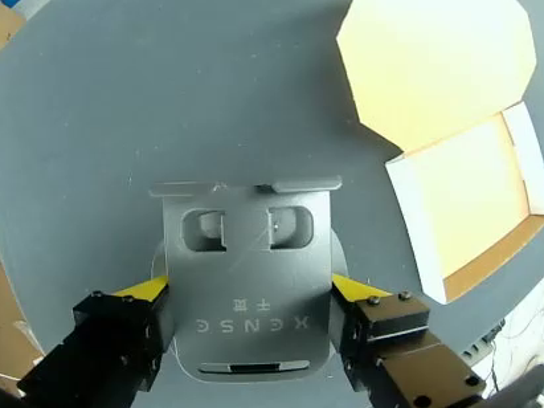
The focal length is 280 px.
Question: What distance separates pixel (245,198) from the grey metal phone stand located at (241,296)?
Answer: Roughly 38mm

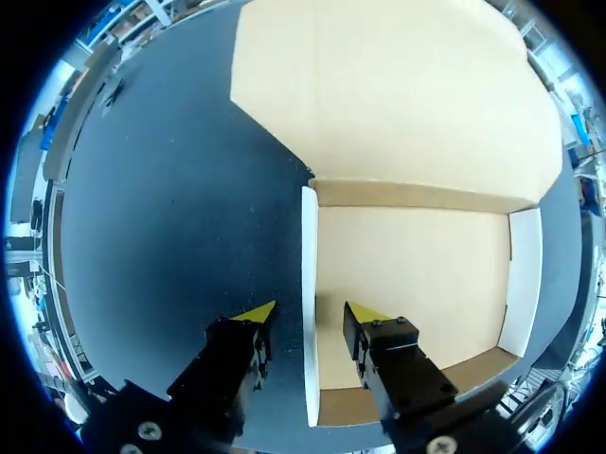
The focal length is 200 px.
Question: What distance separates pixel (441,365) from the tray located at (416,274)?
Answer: Roughly 93mm

